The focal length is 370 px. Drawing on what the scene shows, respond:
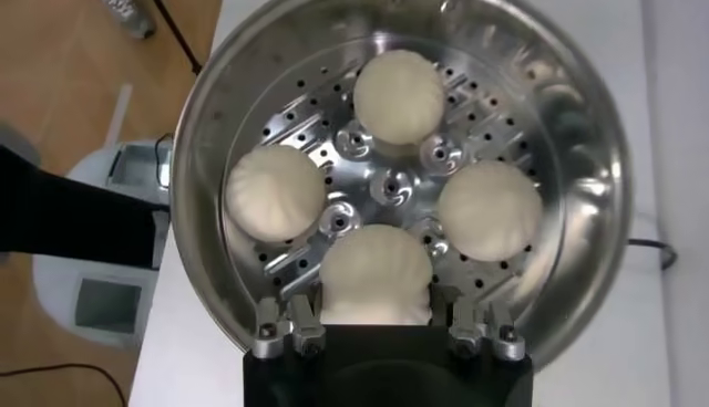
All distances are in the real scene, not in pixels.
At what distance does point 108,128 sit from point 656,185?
162.9 centimetres

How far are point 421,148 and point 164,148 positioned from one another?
3.300ft

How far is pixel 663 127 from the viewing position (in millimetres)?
467

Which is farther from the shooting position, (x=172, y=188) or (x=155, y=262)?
(x=155, y=262)

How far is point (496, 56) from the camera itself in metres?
0.307

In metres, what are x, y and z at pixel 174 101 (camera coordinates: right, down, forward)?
(-0.702, -0.406, 1.391)

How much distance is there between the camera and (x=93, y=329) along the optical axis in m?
0.927

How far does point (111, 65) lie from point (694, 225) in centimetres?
180.1

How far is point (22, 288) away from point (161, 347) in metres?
1.223

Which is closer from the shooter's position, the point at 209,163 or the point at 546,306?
the point at 546,306

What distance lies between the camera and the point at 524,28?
26.4cm

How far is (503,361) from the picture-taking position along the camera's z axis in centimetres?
14.6

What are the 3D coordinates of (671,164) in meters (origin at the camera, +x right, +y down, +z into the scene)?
(0.385, -0.054, 0.447)

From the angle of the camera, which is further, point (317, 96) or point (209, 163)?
point (317, 96)

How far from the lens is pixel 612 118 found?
237 mm

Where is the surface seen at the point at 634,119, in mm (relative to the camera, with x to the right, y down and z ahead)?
(359, -114, 474)

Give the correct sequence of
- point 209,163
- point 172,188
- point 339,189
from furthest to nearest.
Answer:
point 339,189, point 209,163, point 172,188

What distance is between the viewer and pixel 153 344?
427 millimetres

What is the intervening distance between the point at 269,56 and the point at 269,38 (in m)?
0.019

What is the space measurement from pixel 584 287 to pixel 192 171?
10.44 inches

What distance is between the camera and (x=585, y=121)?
0.813 feet

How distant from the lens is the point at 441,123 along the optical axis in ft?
1.031

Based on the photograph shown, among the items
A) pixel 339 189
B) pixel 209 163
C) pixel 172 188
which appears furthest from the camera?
pixel 339 189
